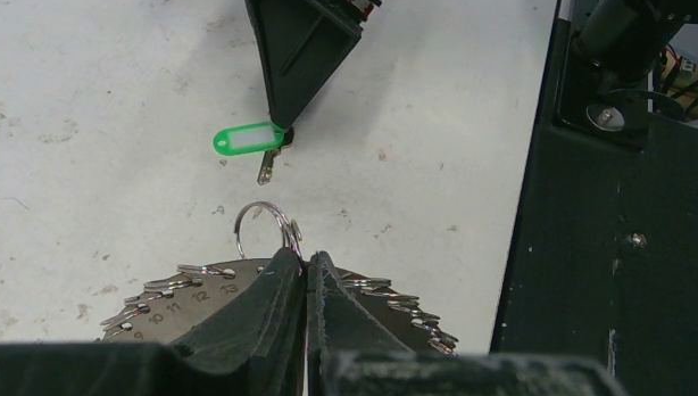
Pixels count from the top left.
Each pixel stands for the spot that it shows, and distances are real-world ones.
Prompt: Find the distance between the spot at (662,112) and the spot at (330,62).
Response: approx. 30 cm

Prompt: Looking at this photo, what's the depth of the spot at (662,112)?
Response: approx. 41 cm

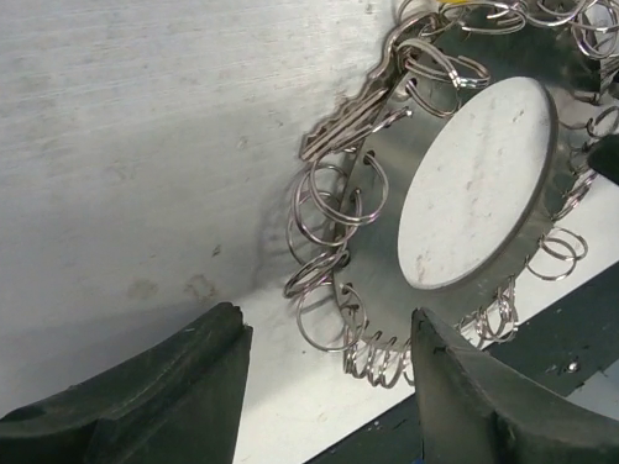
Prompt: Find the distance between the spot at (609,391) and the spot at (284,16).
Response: approx. 51 cm

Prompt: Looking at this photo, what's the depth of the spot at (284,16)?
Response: approx. 12 cm

